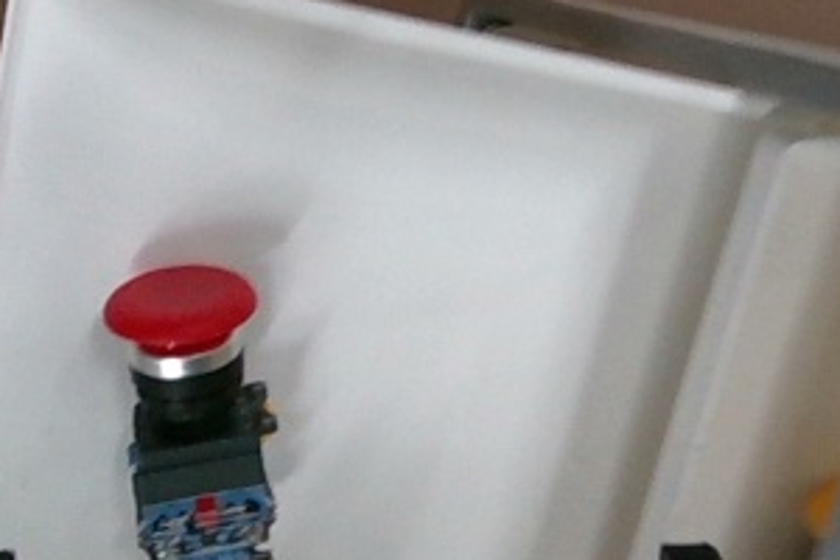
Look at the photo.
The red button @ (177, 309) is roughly 3.8 centimetres across.
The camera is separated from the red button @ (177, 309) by 26.9 centimetres.
